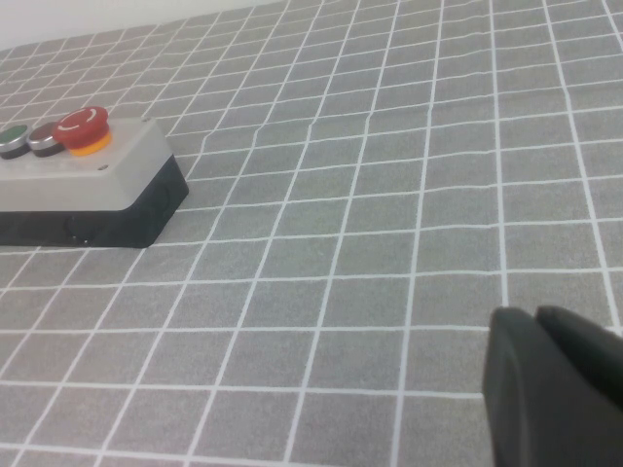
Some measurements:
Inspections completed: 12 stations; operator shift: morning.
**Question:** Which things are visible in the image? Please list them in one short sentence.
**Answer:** The image shows a light grey and black control box with buttons, a grey surface with a white grid, and a dark object at the lower right edge.

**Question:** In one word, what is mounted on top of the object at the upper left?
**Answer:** Buttons

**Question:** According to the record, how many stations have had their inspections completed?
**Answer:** Inspections have been completed at 12 stations.

**Question:** Distance, the surface at (x=450, y=260) to the surface at (x=500, y=202)?
**Answer:** around 5.4 centimetres

**Question:** Does the surface at (x=460, y=87) or the box at pixel (x=108, y=175) sit farther from the camera?
**Answer:** the surface at (x=460, y=87)

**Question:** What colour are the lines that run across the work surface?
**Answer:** White

